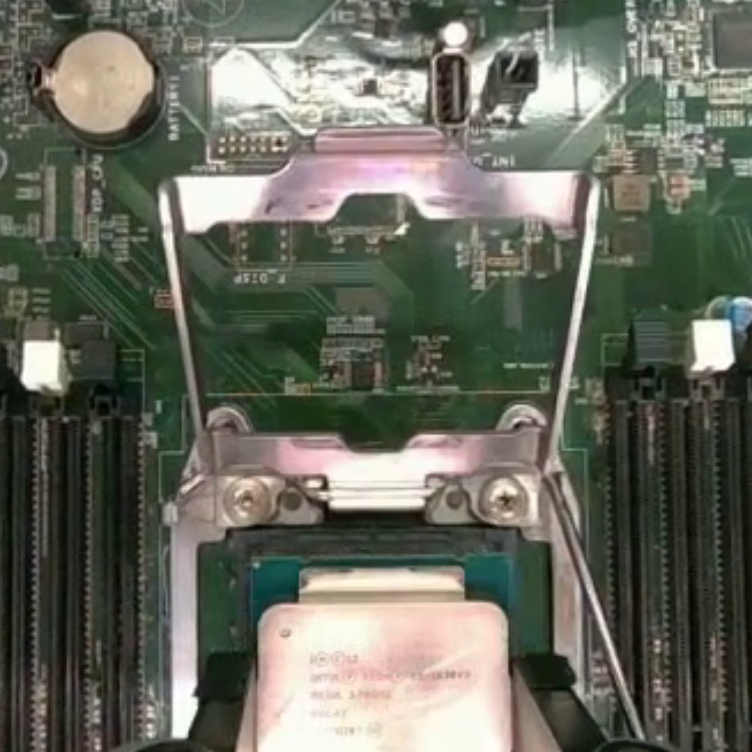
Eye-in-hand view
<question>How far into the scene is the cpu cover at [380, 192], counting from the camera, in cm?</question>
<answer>about 17.4 cm</answer>
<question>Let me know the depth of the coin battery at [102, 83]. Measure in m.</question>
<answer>about 0.172 m</answer>
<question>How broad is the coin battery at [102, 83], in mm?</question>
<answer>about 22 mm</answer>
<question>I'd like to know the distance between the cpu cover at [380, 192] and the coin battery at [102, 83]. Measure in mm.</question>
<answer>about 56 mm</answer>
